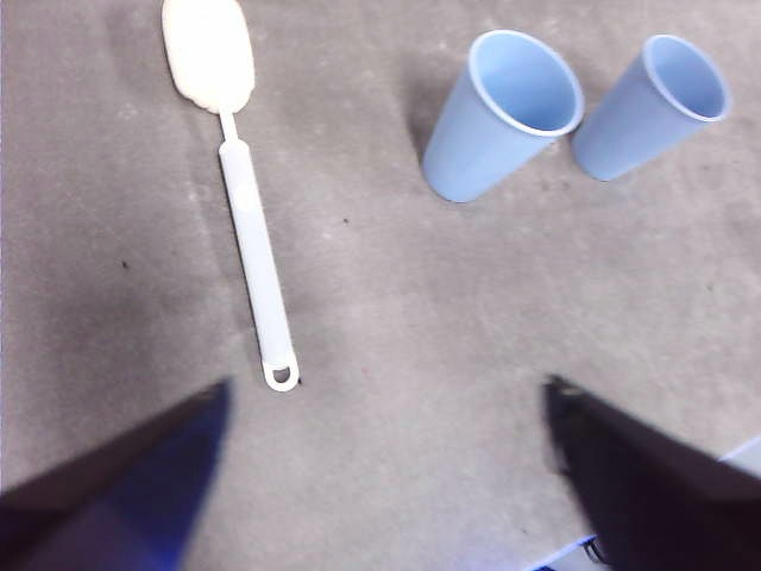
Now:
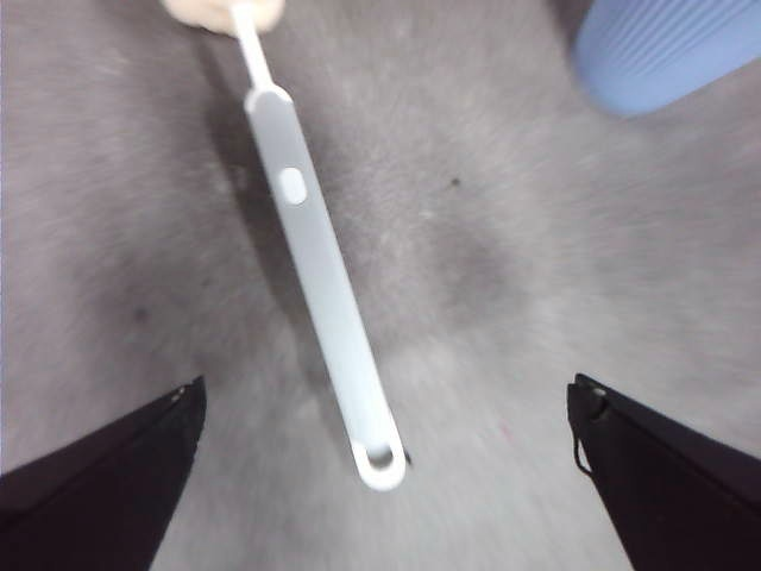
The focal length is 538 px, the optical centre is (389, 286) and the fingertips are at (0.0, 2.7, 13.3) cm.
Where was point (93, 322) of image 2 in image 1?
[90, 264]
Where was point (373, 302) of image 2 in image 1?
[286, 281]
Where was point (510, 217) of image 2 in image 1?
[378, 246]
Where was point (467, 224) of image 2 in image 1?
[351, 245]
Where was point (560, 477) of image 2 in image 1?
[396, 404]
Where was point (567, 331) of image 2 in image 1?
[409, 318]
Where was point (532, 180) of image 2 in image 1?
[392, 227]
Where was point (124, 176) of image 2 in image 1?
[126, 179]
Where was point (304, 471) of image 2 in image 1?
[228, 379]
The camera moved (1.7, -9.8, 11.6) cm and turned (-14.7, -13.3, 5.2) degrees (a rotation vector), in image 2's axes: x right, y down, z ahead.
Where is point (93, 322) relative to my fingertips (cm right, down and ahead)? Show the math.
In image 1: (90, 264)
Lens distortion: small
With the camera's turn undone = (90, 264) rotated by (14.7, 13.3, -5.2) degrees = (223, 150)
Parallax in y = 150 - 322 = -172 px
Pixels from centre = 150 - 286 = -136 px
Depth = (focal length * move down - pixels from centre * move ahead) / parallax = (538 * (-9.8) - (-136) * 11.6) / (-172) = (-5272.4 - (-1577.6)) / (-172) = -3694.8 / (-172) = 21.5 cm
Right of the camera = (x - centre x) * depth / focal length = (93 - 389) * 21.5 / 538 = -11.8 cm
Down from the camera = (y - centre y) * depth / focal length = (322 - 286) * 21.5 / 538 = 1.4 cm
From the fingertips = (right, down, depth) - fingertips = (-11.8, 1.4, 21.5) - (0.0, 2.7, 13.3) = (-11.8, -1.3, 8.2) cm
Between the fingers? no
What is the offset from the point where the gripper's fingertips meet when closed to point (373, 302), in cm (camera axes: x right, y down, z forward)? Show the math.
In image 1: (286, 281)
Lens distortion: small
With the camera's turn undone = (286, 281) rotated by (14.7, 13.3, -5.2) degrees = (405, 144)
Parallax in y = 144 - 302 = -158 px
Pixels from centre = 144 - 286 = -142 px
Depth = (focal length * move down - pixels from centre * move ahead) / parallax = (538 * (-9.8) - (-142) * 11.6) / (-158) = (-5272.4 - (-1647.2)) / (-158) = -3625.2 / (-158) = 22.9 cm
Right of the camera = (x - centre x) * depth / focal length = (373 - 389) * 22.9 / 538 = -0.7 cm
Down from the camera = (y - centre y) * depth / focal length = (302 - 286) * 22.9 / 538 = 0.7 cm
From the fingertips = (right, down, depth) - fingertips = (-0.7, 0.7, 22.9) - (0.0, 2.7, 13.3) = (-0.7, -2.0, 9.6) cm
Between the fingers? no
